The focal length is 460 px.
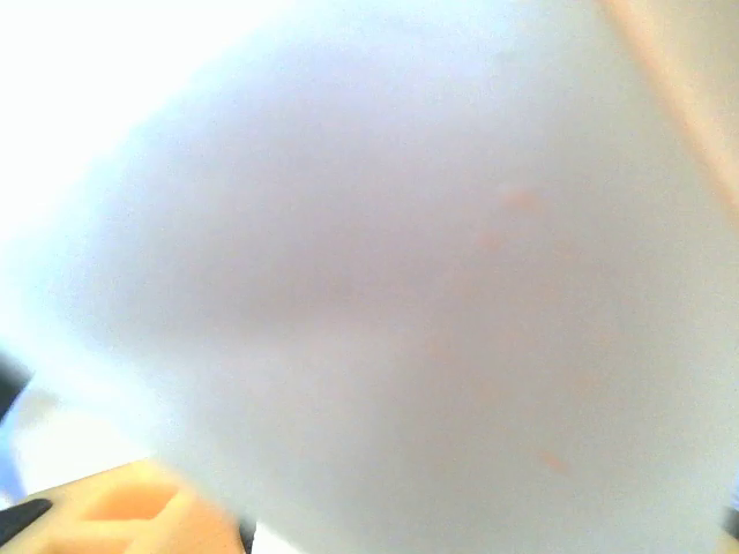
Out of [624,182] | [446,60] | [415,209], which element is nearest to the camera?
[415,209]

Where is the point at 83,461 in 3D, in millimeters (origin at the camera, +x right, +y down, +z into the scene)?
(-115, 72, 181)

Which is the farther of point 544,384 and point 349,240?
point 349,240

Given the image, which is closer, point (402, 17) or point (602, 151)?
point (602, 151)

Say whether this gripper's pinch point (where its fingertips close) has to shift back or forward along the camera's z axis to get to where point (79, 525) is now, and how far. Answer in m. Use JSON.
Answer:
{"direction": "back", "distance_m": 0.036}

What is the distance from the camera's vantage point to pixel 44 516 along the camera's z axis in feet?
0.197

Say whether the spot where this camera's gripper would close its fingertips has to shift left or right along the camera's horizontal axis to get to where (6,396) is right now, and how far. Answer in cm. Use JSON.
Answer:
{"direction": "left", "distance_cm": 10.1}

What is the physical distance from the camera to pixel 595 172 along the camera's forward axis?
142mm

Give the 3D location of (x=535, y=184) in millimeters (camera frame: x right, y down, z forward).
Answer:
(54, -32, 148)

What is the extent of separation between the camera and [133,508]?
0.231ft

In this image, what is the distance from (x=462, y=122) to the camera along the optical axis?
0.543 feet

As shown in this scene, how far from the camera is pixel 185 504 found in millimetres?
63

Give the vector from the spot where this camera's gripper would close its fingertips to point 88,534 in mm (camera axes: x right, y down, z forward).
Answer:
(-36, -3, -36)

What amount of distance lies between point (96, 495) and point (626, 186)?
15.1cm

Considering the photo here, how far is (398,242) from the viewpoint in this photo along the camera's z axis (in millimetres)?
111

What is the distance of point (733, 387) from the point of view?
10.5cm

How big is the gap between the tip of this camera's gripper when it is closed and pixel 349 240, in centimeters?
5.1

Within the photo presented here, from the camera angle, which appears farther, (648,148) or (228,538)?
(648,148)

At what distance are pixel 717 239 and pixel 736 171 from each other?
0.021m

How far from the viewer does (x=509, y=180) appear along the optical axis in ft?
0.498

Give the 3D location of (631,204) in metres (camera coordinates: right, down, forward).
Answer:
(0.079, -0.023, 0.136)

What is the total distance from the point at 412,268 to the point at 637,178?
0.082m

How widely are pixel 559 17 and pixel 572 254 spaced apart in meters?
0.094

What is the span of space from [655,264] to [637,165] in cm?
3.3

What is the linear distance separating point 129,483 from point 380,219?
7.6 centimetres

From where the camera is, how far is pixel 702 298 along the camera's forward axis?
0.370ft

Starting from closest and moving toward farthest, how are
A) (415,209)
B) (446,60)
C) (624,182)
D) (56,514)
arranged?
(56,514), (415,209), (624,182), (446,60)
